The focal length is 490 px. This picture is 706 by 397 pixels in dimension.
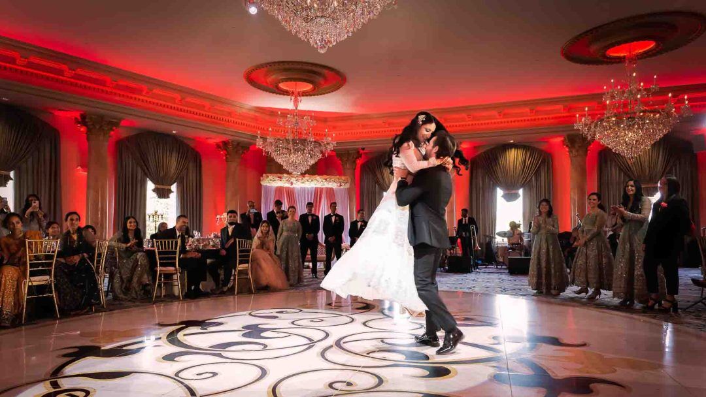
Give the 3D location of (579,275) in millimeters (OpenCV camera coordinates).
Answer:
(2859, 969, 6191)

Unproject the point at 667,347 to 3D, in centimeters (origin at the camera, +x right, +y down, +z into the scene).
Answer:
(217, 103, 338)

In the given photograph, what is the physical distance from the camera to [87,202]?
9297 mm

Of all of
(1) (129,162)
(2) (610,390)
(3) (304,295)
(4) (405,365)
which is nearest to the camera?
(2) (610,390)

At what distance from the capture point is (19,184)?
8891mm

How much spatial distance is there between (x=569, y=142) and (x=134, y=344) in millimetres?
10650

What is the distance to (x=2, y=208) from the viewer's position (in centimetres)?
748

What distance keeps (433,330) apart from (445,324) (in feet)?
0.75

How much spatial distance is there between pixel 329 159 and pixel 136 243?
319 inches

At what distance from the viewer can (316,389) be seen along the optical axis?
2434mm

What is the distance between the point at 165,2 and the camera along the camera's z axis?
20.2ft

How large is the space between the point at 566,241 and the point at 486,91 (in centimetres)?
363

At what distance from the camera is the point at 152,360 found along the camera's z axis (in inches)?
120

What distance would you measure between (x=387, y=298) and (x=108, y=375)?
67.8 inches

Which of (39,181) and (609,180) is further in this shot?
(609,180)

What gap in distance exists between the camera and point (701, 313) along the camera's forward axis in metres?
4.96

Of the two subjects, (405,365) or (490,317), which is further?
(490,317)

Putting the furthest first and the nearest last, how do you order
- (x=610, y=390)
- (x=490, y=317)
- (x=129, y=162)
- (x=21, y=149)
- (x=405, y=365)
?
(x=129, y=162)
(x=21, y=149)
(x=490, y=317)
(x=405, y=365)
(x=610, y=390)

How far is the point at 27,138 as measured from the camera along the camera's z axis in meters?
8.95

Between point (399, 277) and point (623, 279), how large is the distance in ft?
11.6

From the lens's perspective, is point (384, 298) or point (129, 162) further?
point (129, 162)

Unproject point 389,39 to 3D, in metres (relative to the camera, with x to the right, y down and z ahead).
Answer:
(0.54, -2.38, 7.32)

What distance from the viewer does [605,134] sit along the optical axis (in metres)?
8.04
